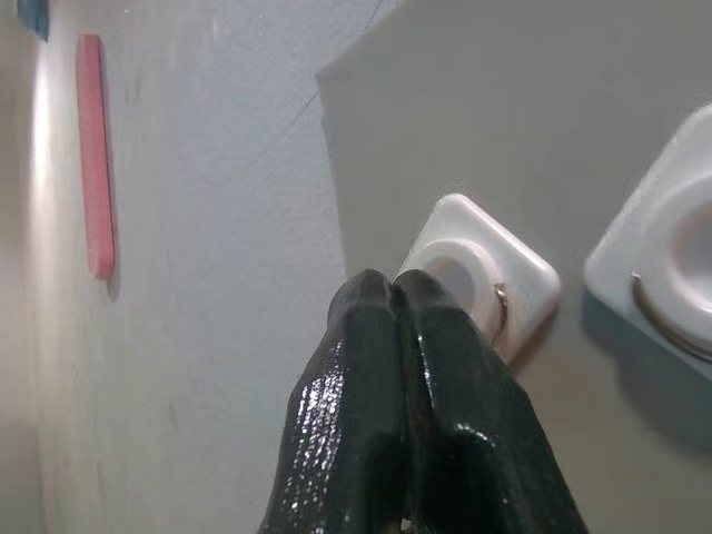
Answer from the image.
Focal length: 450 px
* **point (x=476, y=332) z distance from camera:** 0.071 metres
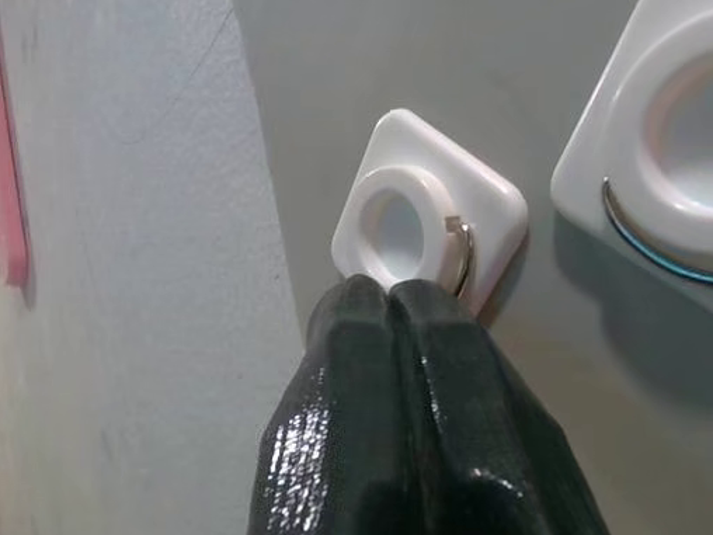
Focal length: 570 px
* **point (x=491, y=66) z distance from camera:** 0.101 metres
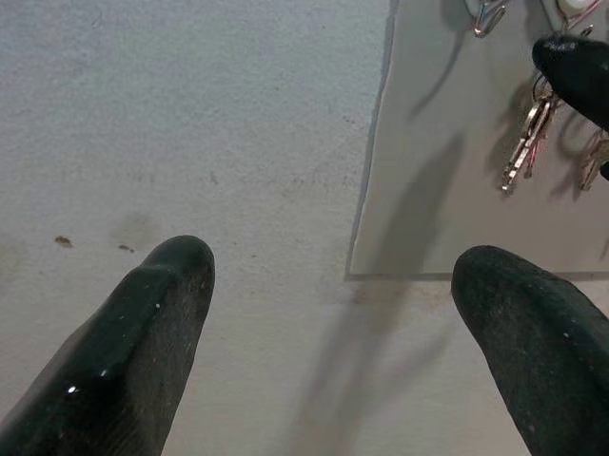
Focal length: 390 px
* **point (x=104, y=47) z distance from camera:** 0.201 metres
